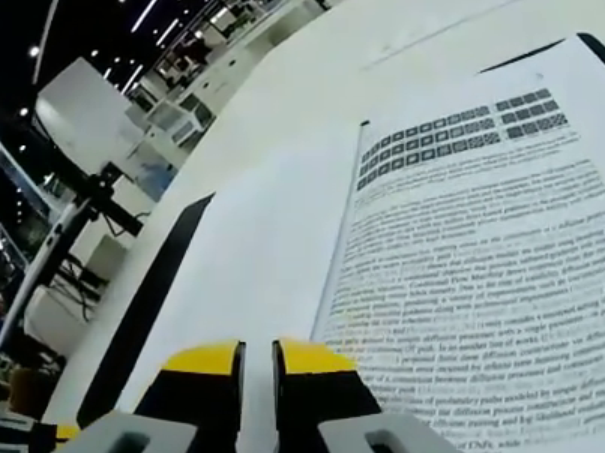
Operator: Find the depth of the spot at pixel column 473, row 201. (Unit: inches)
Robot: 5.0 in.
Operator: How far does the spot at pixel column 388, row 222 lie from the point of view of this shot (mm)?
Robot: 155 mm.
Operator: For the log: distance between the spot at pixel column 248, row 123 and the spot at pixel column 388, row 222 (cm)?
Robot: 39.0 cm.
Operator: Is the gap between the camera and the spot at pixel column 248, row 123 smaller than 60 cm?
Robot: Yes.
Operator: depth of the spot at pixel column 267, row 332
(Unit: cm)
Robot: 16.2 cm.
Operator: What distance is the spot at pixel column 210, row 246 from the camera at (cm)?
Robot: 28.2 cm.
